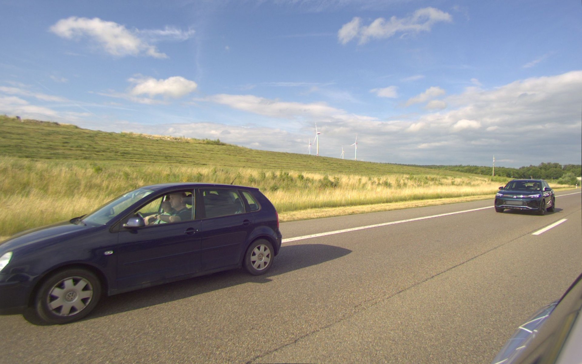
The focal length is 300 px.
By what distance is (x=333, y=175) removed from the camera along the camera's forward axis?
45.5 meters

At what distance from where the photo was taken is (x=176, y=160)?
4152 centimetres

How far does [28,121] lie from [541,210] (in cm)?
7800

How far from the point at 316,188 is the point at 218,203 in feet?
92.6

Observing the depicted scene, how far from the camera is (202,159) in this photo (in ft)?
153

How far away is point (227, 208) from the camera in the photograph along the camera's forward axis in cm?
532

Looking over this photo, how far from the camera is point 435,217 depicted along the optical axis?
12.5m

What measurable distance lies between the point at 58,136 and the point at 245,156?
97.5 ft

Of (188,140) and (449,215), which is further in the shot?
(188,140)

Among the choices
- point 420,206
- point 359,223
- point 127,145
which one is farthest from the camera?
point 127,145

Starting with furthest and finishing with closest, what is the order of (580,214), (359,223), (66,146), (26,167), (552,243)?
(66,146)
(26,167)
(580,214)
(359,223)
(552,243)

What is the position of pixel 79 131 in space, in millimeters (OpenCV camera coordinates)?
(-39204, -8629, 56914)

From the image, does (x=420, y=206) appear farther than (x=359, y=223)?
Yes

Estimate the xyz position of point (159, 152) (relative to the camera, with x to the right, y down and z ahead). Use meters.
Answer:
(-19.24, -3.82, 45.25)

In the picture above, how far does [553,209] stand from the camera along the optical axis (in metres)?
15.6

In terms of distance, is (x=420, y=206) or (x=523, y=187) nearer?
(x=523, y=187)

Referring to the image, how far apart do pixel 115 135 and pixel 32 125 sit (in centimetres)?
1341

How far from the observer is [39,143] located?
36648 millimetres

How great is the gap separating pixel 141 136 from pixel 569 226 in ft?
250

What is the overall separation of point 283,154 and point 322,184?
1810 inches

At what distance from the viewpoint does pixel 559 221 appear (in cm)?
1112

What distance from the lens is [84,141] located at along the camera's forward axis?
146 feet

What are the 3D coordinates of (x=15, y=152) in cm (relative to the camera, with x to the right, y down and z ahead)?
(-2745, -251, 3035)
